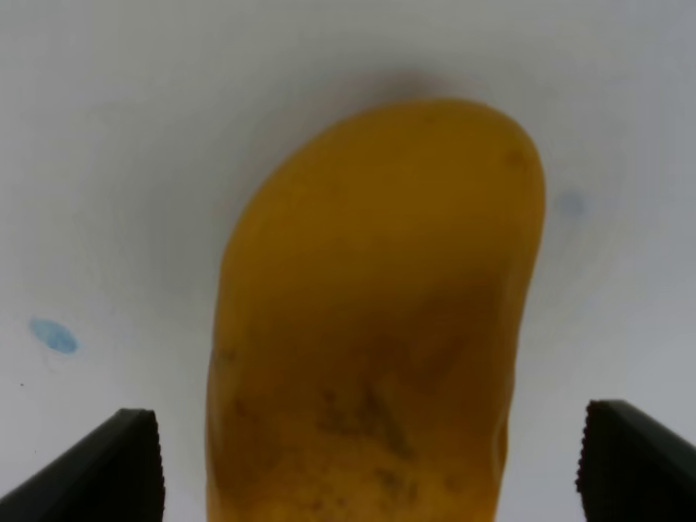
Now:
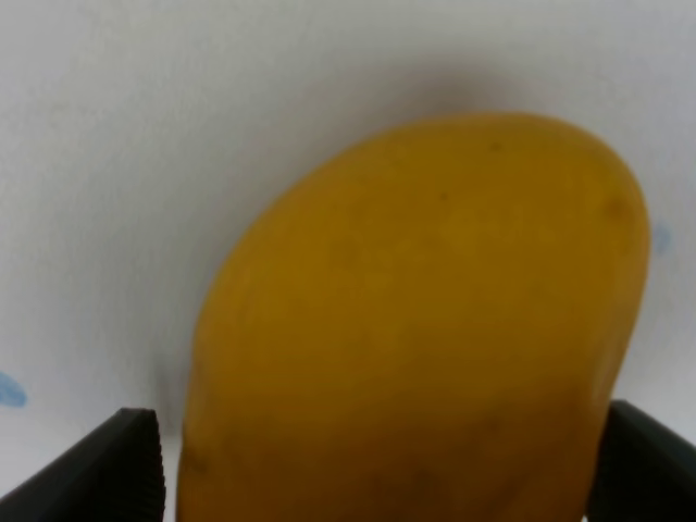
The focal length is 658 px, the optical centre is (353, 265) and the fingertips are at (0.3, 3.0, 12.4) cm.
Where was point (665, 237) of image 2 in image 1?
[575, 202]
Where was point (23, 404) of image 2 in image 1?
[74, 351]
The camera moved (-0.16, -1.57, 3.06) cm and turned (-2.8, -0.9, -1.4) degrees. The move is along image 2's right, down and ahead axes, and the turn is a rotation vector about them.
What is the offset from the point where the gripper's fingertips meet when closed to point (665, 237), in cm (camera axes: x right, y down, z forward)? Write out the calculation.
Same point in image 1: (575, 202)
Lens distortion: small
Without the rotation = (575, 202) rotated by (2.8, 0.9, 1.4) degrees = (590, 175)
Disparity in x = 590 - 665 = -75 px
Pixels from centre = 590 - 353 = 237 px
Depth = (focal length * move right - pixels from centre * move ahead) / disparity = (658 * (-0.16) - 237 * 3.06) / (-75) = (-105.28 - 725.22) / (-75) = -830.5 / (-75) = 11.1 cm
Right of the camera = (x - centre x) * depth / focal length = (665 - 353) * 11.1 / 658 = 5.3 cm
Down from the camera = (y - centre y) * depth / focal length = (237 - 265) * 11.1 / 658 = -0.5 cm
From the fingertips = (right, down, depth) - fingertips = (5.3, -0.5, 11.1) - (0.3, 3.0, 12.4) = (5.0, -3.5, -1.3) cm
Between the fingers? no
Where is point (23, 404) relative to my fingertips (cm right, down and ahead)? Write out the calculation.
Same point in image 1: (74, 351)
Lens distortion: small
Without the rotation = (74, 351) rotated by (2.8, 0.9, 1.4) degrees = (86, 311)
Disparity in y = 311 - 404 = -93 px
Pixels from centre = 311 - 265 = 46 px
Depth = (focal length * move down - pixels from centre * move ahead) / disparity = (658 * (-1.57) - 46 * 3.06) / (-93) = (-1033.06 - 140.76) / (-93) = -1173.82 / (-93) = 12.6 cm
Right of the camera = (x - centre x) * depth / focal length = (23 - 353) * 12.6 / 658 = -6.3 cm
Down from the camera = (y - centre y) * depth / focal length = (404 - 265) * 12.6 / 658 = 2.7 cm
From the fingertips = (right, down, depth) - fingertips = (-6.3, 2.7, 12.6) - (0.3, 3.0, 12.4) = (-6.6, -0.3, 0.2) cm
Between the fingers? no
